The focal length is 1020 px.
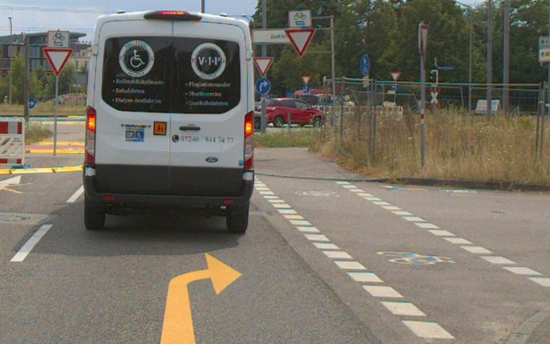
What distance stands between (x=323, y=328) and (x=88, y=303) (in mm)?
1893

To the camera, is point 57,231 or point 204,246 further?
point 57,231

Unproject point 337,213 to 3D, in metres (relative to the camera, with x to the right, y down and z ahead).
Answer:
(0.90, 0.58, 15.27)

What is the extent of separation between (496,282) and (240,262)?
2439 millimetres

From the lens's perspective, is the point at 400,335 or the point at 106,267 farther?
the point at 106,267

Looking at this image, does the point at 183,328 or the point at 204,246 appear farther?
the point at 204,246

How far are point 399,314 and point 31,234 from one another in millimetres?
5361

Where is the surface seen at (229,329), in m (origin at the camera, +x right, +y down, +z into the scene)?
(-0.32, 1.02, 7.02)

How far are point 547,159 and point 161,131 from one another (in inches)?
453

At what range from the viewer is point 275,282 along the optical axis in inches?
357

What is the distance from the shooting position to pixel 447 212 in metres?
15.9

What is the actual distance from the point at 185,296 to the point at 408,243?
4.61 m

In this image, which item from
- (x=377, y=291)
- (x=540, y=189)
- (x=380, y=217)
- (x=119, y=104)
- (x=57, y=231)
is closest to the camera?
(x=377, y=291)

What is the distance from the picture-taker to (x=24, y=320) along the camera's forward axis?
7.17 m

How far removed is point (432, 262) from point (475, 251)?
113 centimetres

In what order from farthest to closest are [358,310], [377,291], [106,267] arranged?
1. [106,267]
2. [377,291]
3. [358,310]

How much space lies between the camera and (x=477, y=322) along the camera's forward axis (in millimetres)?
7812

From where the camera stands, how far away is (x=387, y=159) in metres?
22.4

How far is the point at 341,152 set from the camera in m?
25.8

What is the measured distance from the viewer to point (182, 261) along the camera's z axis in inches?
393

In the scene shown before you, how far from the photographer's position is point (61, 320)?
23.6ft

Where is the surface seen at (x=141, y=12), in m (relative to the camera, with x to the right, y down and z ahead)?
(-1.48, -1.68, 11.18)

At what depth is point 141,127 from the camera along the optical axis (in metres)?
11.1
